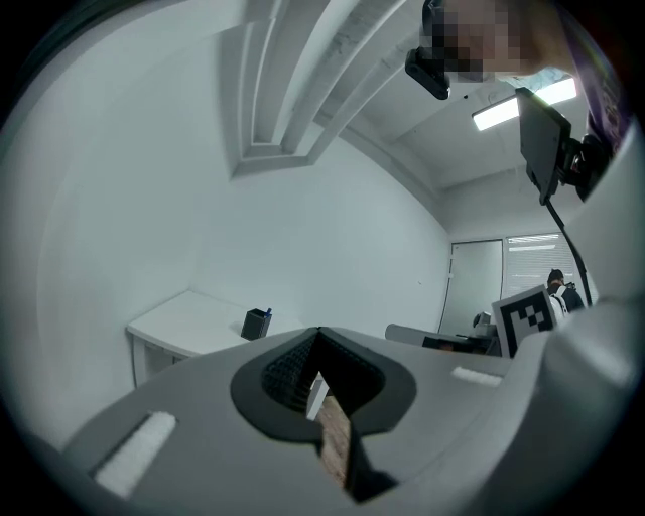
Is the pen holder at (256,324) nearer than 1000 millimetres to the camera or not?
Yep.
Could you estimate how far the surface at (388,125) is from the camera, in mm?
Around 1698 millimetres.
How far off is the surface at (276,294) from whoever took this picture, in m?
Around 1.019 metres.
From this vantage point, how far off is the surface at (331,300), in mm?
Around 1189 millimetres.
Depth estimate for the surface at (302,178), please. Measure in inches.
Around 44.8 inches.
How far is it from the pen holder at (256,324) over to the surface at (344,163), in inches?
Around 57.7 inches.
